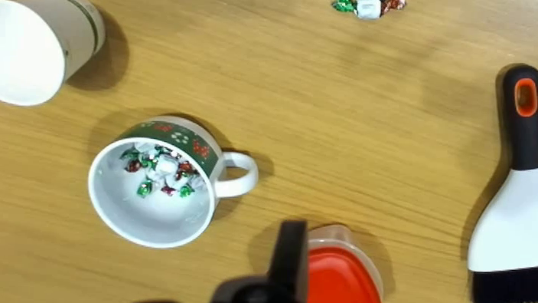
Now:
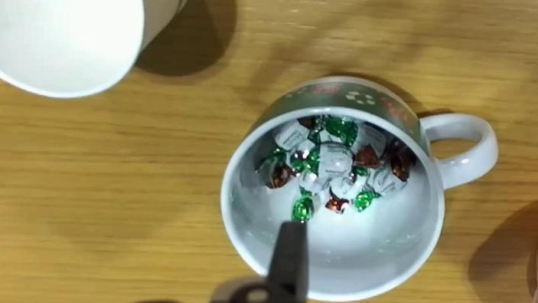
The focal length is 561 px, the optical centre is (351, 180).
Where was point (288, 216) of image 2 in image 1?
[135, 191]
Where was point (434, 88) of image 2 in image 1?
[238, 135]
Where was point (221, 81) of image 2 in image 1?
[111, 100]
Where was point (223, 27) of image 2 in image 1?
[117, 70]
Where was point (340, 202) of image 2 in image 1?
[170, 189]
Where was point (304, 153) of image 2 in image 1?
[150, 156]
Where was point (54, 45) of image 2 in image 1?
[9, 73]
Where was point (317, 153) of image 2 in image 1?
[158, 158]
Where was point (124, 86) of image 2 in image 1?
hidden
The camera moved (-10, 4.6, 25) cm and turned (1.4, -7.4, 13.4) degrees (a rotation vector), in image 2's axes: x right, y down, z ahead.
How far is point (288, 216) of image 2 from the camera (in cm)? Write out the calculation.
Same point in image 1: (135, 191)
Lens distortion: small
Without the rotation = (135, 191) rotated by (-1.4, 7.4, -13.4) degrees = (223, 244)
Shift in x = 223 - 288 = -65 px
Pixels from centre = 223 - 351 = -128 px
Depth = (focal length · move right - pixels from centre · move ahead) / shift = (561 · (-10) - (-128) · 25) / (-65) = (-5610 - (-3200)) / (-65) = -2410 / (-65) = 37.1 cm
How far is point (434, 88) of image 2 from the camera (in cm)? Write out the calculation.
Same point in image 1: (238, 135)
Lens distortion: small
Without the rotation = (238, 135) rotated by (-1.4, 7.4, -13.4) degrees = (306, 168)
Shift in x = 306 - 434 = -128 px
Pixels from centre = 306 - 351 = -45 px
Depth = (focal length · move right - pixels from centre · move ahead) / shift = (561 · (-10) - (-45) · 25) / (-128) = (-5610 - (-1125)) / (-128) = -4485 / (-128) = 35.0 cm
